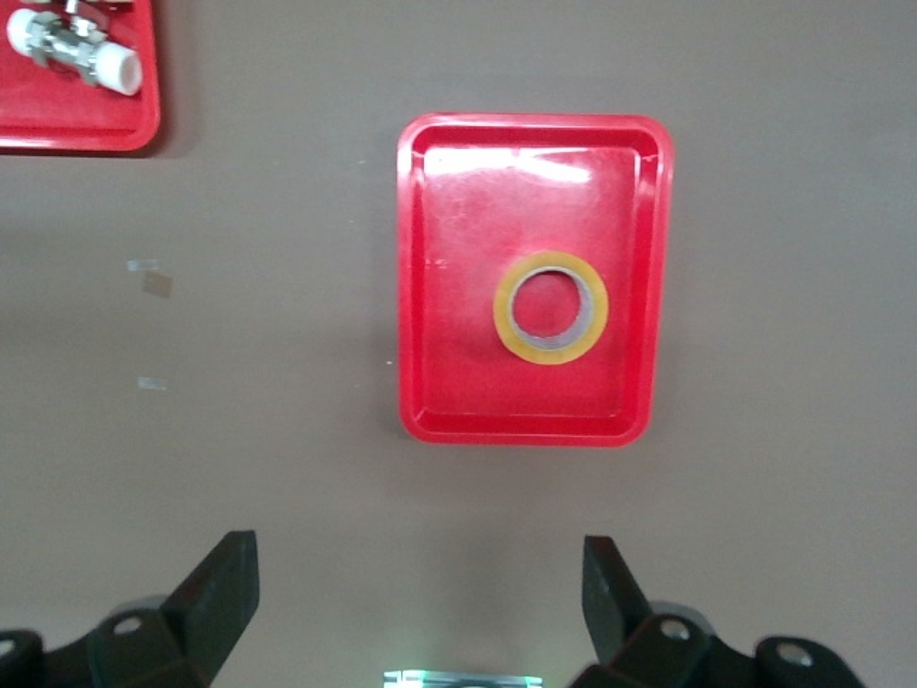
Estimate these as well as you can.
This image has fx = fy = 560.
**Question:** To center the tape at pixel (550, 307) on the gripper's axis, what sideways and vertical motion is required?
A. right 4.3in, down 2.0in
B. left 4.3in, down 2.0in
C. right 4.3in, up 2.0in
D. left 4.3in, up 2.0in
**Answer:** C

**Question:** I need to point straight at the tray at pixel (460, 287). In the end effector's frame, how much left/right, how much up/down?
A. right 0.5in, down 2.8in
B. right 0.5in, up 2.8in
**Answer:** B

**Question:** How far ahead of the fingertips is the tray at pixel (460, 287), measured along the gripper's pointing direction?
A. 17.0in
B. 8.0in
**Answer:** A

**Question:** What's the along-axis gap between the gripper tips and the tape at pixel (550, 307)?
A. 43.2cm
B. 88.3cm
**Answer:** A

